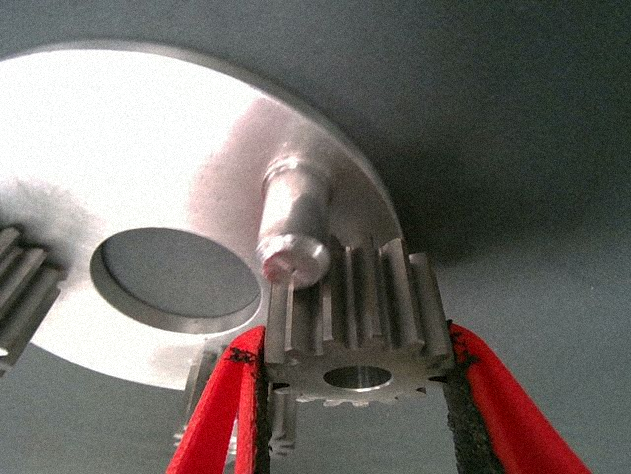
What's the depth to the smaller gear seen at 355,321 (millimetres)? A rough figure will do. 76 millimetres
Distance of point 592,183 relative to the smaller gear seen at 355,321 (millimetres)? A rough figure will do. 72 millimetres
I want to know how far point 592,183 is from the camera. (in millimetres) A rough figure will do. 96 millimetres
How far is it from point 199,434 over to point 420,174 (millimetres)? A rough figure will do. 73 millimetres
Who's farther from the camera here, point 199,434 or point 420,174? point 420,174
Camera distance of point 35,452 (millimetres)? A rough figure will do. 235 millimetres
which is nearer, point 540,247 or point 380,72 point 380,72
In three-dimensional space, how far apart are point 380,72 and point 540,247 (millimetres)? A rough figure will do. 72 millimetres
